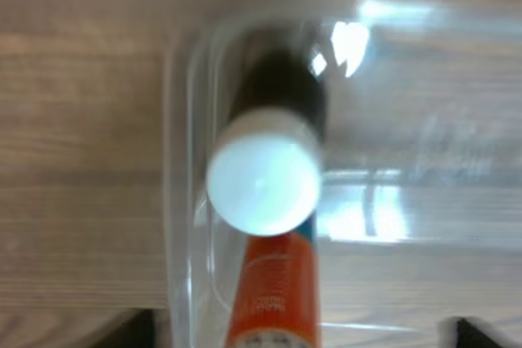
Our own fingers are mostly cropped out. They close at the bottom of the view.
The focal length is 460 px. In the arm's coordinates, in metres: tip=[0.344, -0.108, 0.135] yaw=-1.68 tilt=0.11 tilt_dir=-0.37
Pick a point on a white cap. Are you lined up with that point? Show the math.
White cap: pixel (264, 169)
Going straight down, the gripper lands at: (293, 143)
Gap right in the picture ≈ -0.008 m
Gap up in the picture ≈ 0.026 m, ignoring height (the point only appears below the landing spot because of the viewpoint)
Picture right, in the arm's axes = (cos(yaw), sin(yaw)) = (cos(-1.68), sin(-1.68)) = (-0.109, -0.994)
Picture up, in the arm's axes = (-sin(yaw), cos(yaw)) = (0.994, -0.109)
Move = gap right · picture right + gap up · picture up = -0.008 · (-0.109, -0.994) + 0.026 · (0.994, -0.109) = (0.027, 0.005) m
New position = tip + move = (0.344, -0.108) + (0.027, 0.005) = (0.371, -0.103) m
Distance to move = √(0.027² + 0.005²) = 0.027 m
Lined up (within 0.02 m)? 0.027 ≥ 0.02, so no
